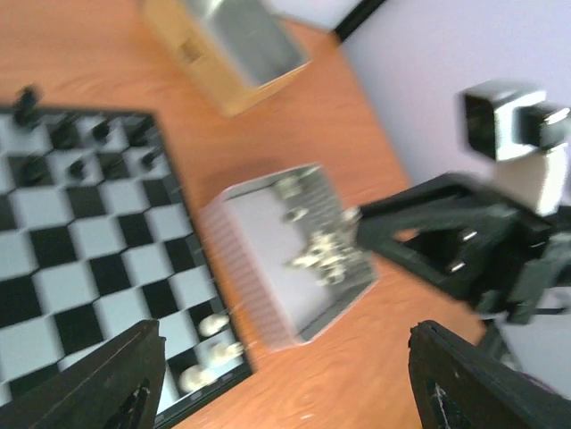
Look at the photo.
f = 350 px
far object the spot at (434, 330) vs the spot at (393, 211): The spot at (393, 211)
far object the spot at (208, 236) vs the spot at (75, 317): The spot at (208, 236)
far object the spot at (365, 247) vs the spot at (275, 267): The spot at (275, 267)
line length the spot at (434, 330) to the spot at (393, 211): 144 millimeters
the spot at (172, 338) distance from viewpoint: 285 millimeters
direct distance the spot at (275, 267)–the spot at (208, 236): 90 millimeters
